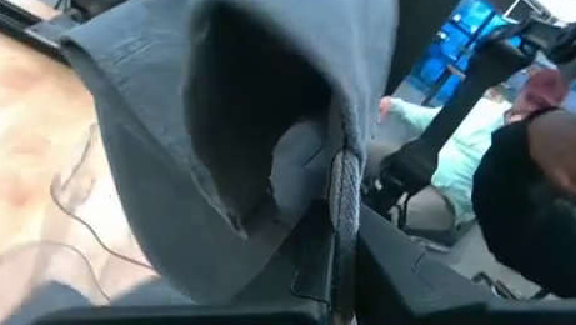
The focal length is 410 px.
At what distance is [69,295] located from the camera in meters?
0.368

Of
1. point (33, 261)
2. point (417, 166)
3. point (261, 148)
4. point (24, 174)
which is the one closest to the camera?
point (261, 148)

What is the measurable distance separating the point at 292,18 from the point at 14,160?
470mm

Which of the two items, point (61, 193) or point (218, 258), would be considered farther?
point (61, 193)

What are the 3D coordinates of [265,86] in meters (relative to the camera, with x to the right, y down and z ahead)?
(-0.008, -0.026, 0.137)

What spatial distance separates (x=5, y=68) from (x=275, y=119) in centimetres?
58.1

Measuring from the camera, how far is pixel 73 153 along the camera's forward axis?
0.506 meters

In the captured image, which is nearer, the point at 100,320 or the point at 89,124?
the point at 100,320

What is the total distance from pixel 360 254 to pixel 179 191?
0.080m

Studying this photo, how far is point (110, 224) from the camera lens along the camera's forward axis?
0.455 m

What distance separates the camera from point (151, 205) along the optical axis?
0.145 m

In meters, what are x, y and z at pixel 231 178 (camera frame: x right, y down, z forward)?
(-0.019, 0.005, 0.136)

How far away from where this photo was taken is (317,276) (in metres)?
0.067

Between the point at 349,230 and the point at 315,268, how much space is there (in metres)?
0.020

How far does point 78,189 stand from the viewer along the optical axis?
46.7cm

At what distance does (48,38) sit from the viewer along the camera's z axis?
24.94 inches

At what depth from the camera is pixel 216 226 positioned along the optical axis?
0.468 feet

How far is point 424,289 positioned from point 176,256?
0.106m

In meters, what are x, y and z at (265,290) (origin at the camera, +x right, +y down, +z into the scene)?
(-0.003, 0.019, 0.063)

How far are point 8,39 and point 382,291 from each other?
2.401 ft

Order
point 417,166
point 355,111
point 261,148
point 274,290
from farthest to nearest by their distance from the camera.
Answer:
point 417,166 > point 261,148 > point 355,111 > point 274,290

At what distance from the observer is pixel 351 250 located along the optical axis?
0.086m

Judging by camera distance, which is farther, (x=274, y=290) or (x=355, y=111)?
(x=355, y=111)
